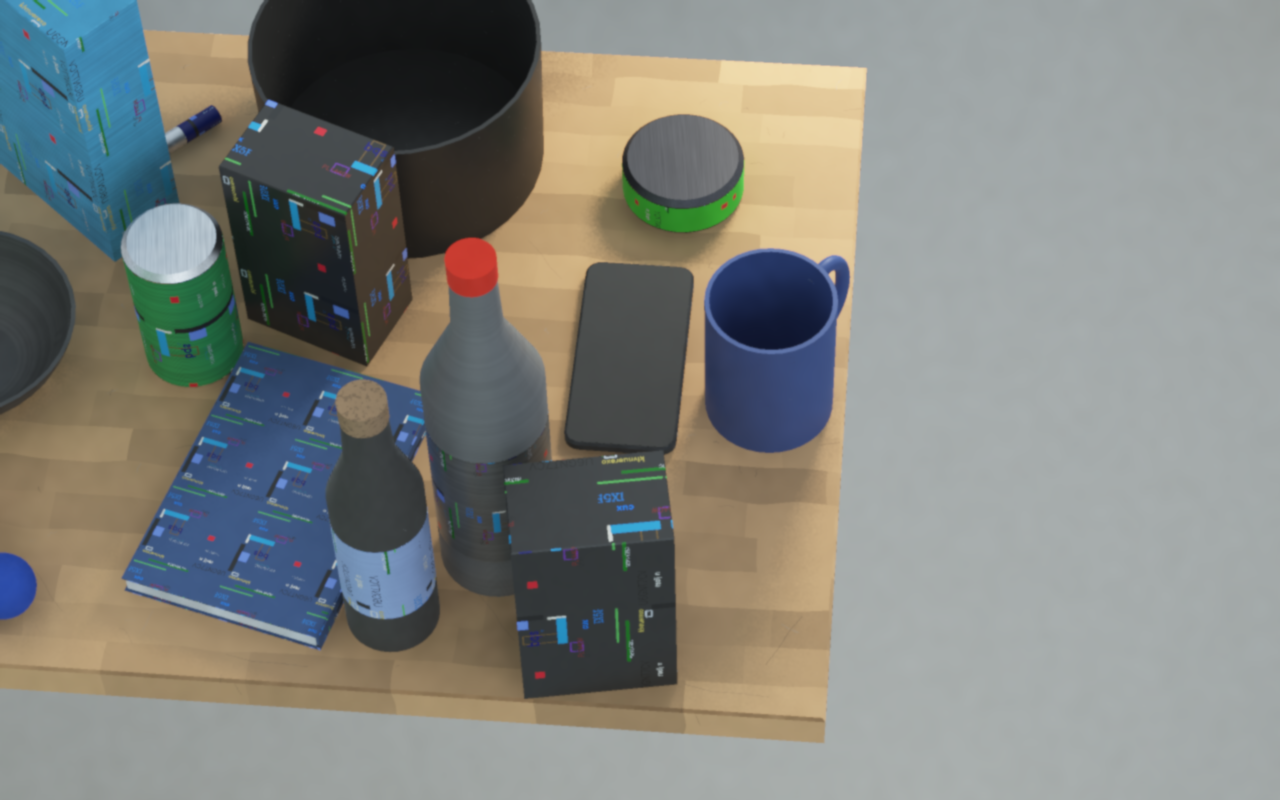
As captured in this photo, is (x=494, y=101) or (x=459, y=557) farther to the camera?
(x=494, y=101)

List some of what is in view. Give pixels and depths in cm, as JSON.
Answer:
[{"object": "phone", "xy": [629, 358], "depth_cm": 218.5}, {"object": "box", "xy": [317, 231], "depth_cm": 209.4}]

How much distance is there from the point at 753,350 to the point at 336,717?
43.27 inches

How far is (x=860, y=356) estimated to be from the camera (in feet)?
10.768

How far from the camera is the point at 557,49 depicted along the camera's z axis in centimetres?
353.2

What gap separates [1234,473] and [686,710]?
128.6 centimetres

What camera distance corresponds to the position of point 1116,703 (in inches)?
119.69

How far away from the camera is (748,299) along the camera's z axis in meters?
2.145

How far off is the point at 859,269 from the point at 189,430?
130.0 cm

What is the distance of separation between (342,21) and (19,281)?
0.987 ft

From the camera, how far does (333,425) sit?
7.052 ft

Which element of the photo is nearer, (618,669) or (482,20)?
(618,669)

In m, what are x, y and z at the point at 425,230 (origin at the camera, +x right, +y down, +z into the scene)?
(-0.147, -0.116, 2.226)

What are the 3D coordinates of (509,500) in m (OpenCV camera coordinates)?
(-0.077, 0.059, 1.928)

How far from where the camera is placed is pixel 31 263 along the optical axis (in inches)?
86.85

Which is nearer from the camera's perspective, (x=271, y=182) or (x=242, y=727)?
(x=271, y=182)

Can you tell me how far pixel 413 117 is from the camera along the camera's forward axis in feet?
7.610

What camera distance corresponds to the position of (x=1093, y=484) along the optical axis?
10.450 ft
